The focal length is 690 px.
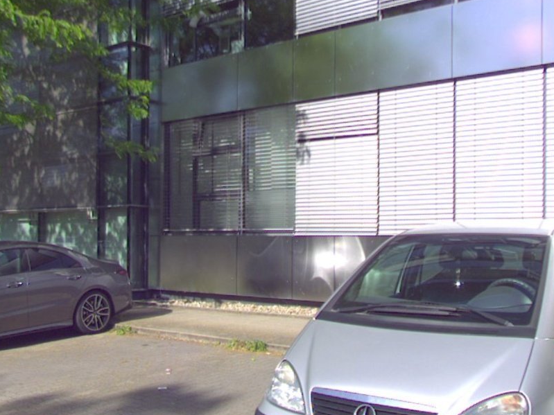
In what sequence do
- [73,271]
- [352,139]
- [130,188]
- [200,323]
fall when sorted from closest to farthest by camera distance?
[73,271] < [200,323] < [352,139] < [130,188]

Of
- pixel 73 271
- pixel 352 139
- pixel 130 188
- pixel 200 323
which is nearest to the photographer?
pixel 73 271

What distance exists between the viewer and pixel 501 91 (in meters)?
9.89

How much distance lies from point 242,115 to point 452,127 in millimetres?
4137

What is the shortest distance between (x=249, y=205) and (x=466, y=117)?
166 inches

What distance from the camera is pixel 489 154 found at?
32.8 feet

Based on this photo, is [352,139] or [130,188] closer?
[352,139]

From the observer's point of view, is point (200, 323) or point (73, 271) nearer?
point (73, 271)

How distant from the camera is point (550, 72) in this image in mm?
9505

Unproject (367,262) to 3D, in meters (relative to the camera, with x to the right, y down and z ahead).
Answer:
(0.61, 0.36, 4.74)

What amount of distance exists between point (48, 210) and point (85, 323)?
5.85 meters

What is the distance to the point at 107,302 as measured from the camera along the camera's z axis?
1021cm

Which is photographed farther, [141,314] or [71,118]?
[71,118]

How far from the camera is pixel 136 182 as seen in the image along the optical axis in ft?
46.6

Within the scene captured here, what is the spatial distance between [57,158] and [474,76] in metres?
9.10

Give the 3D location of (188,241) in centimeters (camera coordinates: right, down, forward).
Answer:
(-174, 65, 1351)

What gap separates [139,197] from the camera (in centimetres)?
1416

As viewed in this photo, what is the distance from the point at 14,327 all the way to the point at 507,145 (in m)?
7.16

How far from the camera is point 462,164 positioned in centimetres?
1021

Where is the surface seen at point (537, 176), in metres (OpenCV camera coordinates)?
(3.49, -0.40, 9.61)

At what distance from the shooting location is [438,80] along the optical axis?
10454 mm

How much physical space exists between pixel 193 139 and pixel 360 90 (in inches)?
158

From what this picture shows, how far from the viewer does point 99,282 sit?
10144 millimetres
